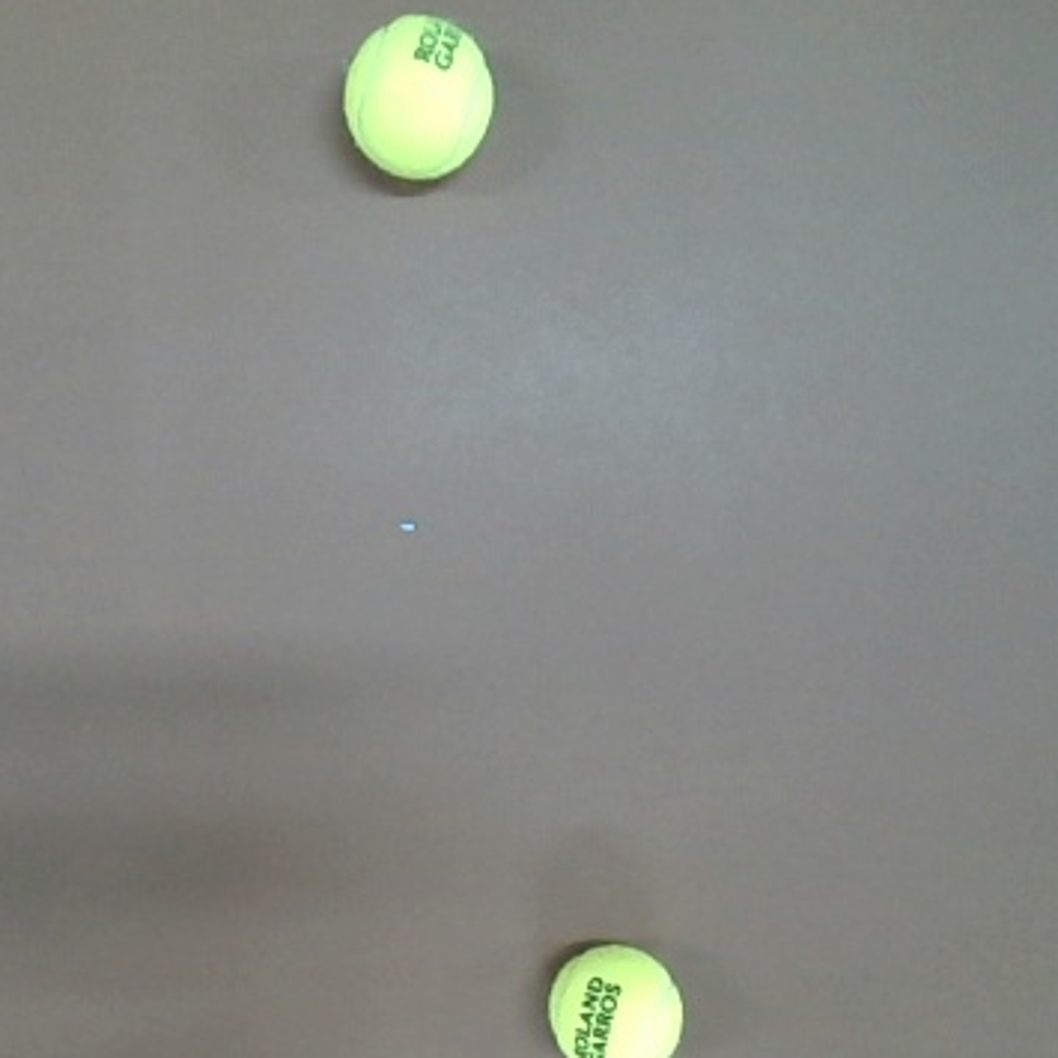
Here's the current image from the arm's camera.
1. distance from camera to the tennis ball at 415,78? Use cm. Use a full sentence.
The camera sees the tennis ball at 415,78 at a depth of 50.5 cm.
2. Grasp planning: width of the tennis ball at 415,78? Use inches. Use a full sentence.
Side to side, the width of the tennis ball at 415,78 is about 2.6 in.
